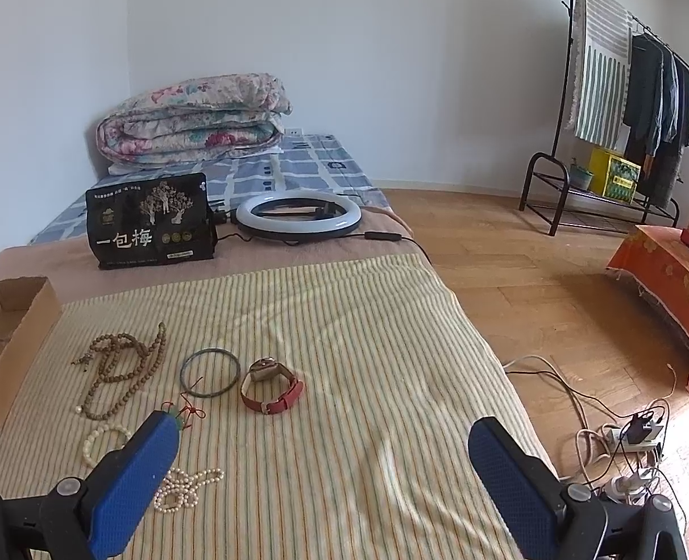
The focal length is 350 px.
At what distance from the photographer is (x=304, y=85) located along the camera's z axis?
1.532 meters

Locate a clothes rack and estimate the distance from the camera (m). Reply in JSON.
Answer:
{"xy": [561, 186], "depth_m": 1.546}

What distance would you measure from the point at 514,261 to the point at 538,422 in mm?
794

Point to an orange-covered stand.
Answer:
(688, 281)

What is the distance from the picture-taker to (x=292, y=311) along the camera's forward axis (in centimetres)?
45.8

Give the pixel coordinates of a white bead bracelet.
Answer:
[105, 443]

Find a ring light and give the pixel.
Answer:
[299, 214]

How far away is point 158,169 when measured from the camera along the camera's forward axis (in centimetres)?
112.8

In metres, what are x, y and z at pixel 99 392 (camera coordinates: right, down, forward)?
(-0.283, 0.124, 0.316)

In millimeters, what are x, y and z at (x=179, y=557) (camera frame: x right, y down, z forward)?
(-129, 219, 190)

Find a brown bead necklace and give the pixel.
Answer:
(119,366)

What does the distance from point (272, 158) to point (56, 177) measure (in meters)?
0.767

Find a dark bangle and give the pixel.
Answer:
[210,373]

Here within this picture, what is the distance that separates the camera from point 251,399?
1.054 feet

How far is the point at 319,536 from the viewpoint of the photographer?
0.736 feet

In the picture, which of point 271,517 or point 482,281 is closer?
point 271,517

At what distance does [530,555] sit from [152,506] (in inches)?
11.84

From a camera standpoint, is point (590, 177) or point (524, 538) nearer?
point (524, 538)

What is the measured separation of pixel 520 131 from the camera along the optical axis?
5.938 ft

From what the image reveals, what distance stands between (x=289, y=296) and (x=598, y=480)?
762 mm

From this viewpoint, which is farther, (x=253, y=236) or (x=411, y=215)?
(x=411, y=215)

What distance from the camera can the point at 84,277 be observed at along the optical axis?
511 mm

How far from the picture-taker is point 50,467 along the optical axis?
224mm
